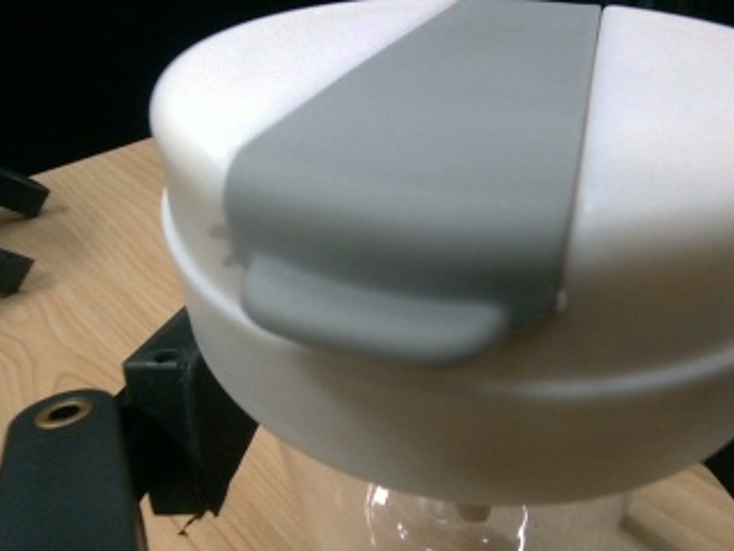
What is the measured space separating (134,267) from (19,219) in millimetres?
125

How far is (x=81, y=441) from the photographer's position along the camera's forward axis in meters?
0.06

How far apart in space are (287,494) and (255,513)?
0.038 ft

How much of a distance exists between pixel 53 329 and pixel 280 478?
0.15 m

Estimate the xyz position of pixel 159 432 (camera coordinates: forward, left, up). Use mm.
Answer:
(73, 29, -22)

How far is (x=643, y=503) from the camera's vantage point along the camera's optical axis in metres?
0.16

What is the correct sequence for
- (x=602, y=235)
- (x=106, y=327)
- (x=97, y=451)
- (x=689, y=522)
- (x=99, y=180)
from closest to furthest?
1. (x=602, y=235)
2. (x=97, y=451)
3. (x=689, y=522)
4. (x=106, y=327)
5. (x=99, y=180)

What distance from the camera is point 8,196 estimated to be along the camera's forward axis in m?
0.35

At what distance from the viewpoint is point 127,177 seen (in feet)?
1.30

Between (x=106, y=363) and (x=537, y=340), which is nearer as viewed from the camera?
(x=537, y=340)

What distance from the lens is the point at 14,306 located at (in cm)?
27.8

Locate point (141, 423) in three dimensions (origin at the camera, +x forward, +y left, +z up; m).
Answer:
(0.073, 0.032, -0.021)

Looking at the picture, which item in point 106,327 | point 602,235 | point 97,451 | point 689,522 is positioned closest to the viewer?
point 602,235

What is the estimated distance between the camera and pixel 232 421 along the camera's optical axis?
0.08m

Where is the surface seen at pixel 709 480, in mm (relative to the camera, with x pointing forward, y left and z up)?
(160, -117, -70)

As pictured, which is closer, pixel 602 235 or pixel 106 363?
pixel 602 235

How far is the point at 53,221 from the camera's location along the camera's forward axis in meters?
0.35

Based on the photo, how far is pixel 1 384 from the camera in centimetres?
23.3

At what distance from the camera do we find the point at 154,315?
0.26m

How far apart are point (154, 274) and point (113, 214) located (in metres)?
0.09

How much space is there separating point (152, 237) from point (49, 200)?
114 mm

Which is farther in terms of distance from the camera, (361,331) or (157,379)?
(157,379)

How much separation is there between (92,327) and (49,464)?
225 millimetres
